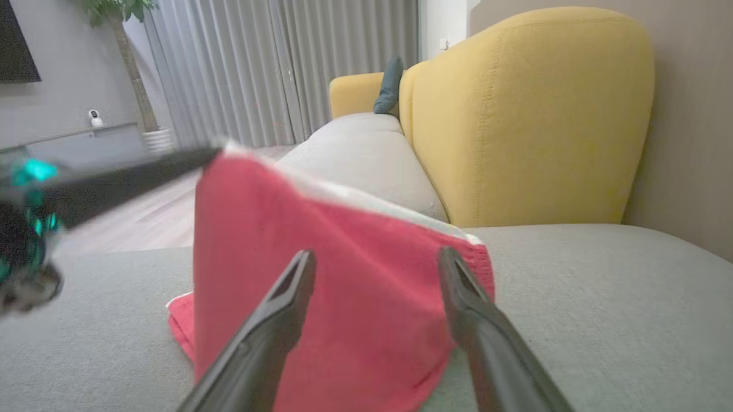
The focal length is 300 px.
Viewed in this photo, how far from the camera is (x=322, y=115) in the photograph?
3770 mm

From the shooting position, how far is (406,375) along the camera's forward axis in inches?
7.81

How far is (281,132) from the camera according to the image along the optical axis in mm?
3840

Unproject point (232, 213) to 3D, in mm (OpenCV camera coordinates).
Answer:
(-71, 4, 161)

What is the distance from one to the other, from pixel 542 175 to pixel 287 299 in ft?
1.813

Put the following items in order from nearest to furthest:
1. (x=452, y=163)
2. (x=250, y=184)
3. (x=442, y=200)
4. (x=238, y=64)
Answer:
1. (x=250, y=184)
2. (x=452, y=163)
3. (x=442, y=200)
4. (x=238, y=64)

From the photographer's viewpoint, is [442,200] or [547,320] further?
[442,200]

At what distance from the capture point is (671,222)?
1.489 ft

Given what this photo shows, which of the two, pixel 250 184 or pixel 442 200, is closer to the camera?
pixel 250 184

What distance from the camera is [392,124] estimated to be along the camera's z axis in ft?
6.676

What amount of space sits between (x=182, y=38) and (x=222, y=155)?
427.4 cm

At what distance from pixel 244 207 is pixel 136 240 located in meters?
1.705

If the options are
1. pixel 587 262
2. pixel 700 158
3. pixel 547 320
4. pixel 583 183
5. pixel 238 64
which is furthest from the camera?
pixel 238 64

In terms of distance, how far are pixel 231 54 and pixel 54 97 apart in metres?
1.707

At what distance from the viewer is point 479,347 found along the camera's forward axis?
2.72 inches

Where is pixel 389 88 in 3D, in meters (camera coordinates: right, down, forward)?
(0.175, -0.888, 2.375)

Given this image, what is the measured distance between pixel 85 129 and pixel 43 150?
40.0 centimetres

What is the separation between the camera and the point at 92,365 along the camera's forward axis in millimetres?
252

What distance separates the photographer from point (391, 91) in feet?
7.756

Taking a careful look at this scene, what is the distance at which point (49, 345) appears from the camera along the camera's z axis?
28.0cm

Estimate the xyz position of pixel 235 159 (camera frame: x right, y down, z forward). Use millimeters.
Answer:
(-69, -24, 162)

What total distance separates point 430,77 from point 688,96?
2.227 ft
